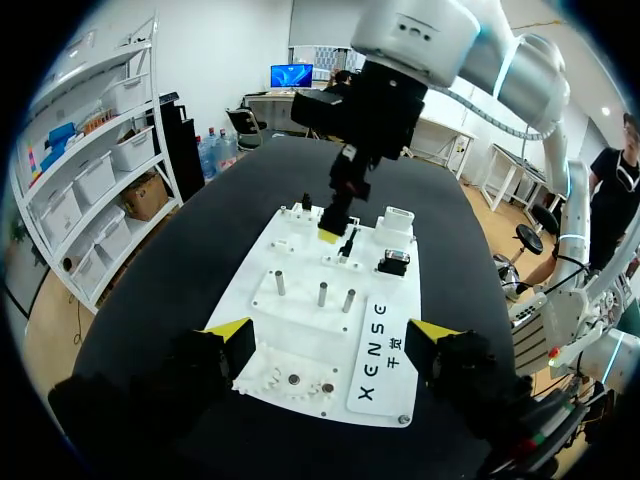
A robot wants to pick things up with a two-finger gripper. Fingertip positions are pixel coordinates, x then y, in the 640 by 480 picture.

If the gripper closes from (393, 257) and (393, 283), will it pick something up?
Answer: Yes

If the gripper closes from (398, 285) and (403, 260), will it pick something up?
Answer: Yes

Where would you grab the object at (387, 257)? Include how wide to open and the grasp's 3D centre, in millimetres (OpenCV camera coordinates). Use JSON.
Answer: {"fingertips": [[384, 252], [401, 287]], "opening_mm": 64, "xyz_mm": [86, 34, 282]}

